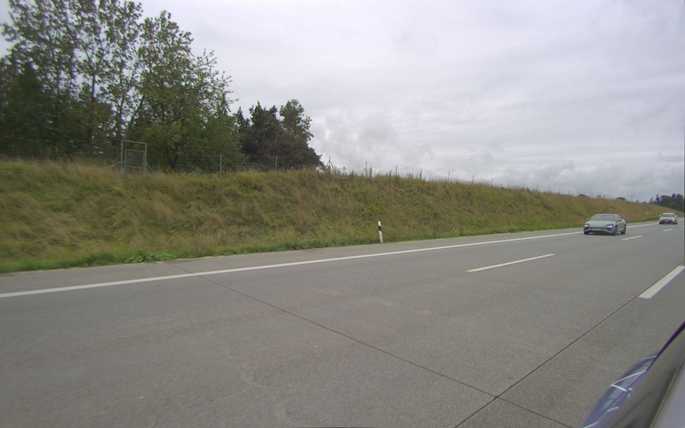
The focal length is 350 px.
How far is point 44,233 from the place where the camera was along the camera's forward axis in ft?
41.5

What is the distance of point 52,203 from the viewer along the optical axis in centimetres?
1401

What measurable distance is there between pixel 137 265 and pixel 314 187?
15.2 m

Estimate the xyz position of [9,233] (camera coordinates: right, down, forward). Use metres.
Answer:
(-11.23, 0.76, 12.10)

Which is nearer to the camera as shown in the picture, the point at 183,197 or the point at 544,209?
the point at 183,197

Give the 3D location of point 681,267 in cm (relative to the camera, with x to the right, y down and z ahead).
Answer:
(947, 152, 975)

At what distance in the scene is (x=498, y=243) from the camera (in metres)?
16.9

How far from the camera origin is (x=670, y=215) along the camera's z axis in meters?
51.5

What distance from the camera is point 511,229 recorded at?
94.5ft

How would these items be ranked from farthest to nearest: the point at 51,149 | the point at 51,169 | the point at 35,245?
1. the point at 51,149
2. the point at 51,169
3. the point at 35,245

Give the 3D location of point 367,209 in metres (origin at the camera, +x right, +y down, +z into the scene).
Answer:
(2.05, -0.04, 24.36)

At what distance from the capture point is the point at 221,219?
1732 cm

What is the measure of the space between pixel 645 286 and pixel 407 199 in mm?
21734

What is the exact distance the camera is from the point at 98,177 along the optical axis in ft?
53.2

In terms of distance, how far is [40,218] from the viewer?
13225 millimetres

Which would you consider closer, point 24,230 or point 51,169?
point 24,230

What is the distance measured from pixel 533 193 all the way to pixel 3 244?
5451 centimetres

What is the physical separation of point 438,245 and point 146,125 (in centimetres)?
2481

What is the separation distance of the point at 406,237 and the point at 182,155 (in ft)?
70.1

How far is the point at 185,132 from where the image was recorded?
26870 millimetres

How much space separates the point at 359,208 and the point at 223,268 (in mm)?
15793

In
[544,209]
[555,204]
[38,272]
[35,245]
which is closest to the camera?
[38,272]

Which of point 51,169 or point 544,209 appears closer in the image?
point 51,169
